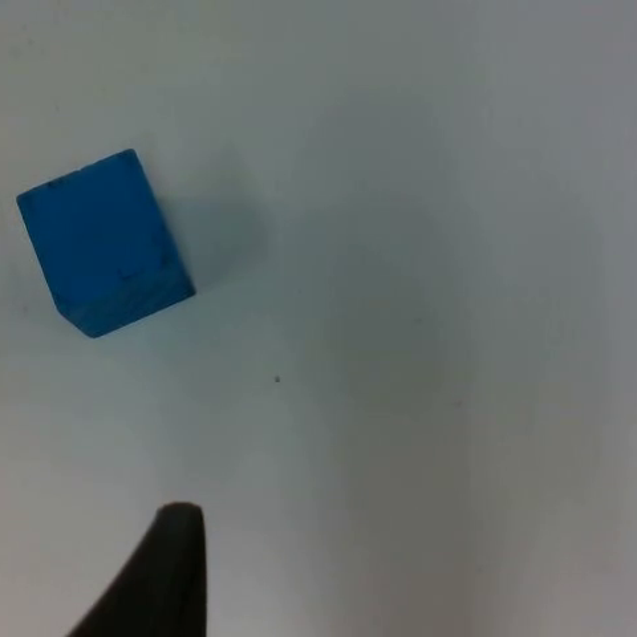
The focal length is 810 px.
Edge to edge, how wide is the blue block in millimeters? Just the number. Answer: 48
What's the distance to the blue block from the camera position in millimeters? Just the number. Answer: 298
